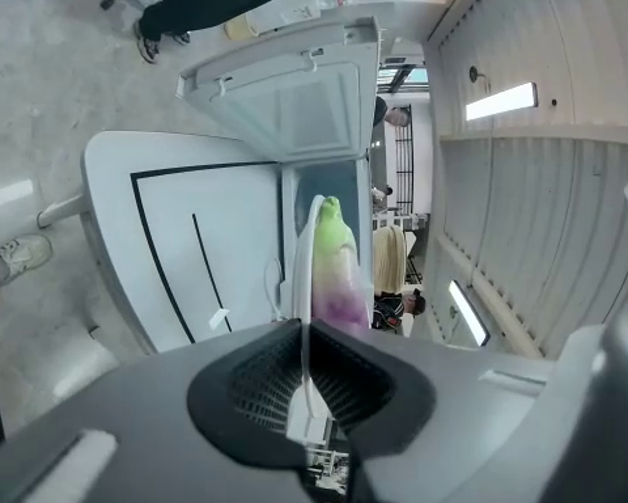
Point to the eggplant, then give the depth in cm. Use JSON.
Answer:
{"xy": [336, 266], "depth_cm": 12.3}

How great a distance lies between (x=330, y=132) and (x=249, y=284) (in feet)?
1.116

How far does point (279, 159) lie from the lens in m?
0.471

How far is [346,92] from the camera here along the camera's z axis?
7.80 inches

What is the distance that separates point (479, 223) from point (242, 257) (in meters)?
3.226

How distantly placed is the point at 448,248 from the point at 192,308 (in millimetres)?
3952

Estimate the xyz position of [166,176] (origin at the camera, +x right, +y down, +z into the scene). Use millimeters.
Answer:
(-178, -87, 193)

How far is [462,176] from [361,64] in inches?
139.83

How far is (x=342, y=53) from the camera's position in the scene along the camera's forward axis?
0.131 metres

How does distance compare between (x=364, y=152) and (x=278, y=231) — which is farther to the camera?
(x=278, y=231)

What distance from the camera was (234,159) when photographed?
0.326 meters

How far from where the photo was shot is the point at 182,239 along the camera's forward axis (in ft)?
0.744

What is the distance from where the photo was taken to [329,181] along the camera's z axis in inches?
19.93

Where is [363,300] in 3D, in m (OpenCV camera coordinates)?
(0.031, 0.031, 0.123)

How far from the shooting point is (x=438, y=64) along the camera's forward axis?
220.9cm

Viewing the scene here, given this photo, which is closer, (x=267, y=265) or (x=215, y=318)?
(x=215, y=318)

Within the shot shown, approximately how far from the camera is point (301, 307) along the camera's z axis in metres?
0.111

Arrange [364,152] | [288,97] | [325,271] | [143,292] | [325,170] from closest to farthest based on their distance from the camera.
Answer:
[325,271], [143,292], [288,97], [364,152], [325,170]
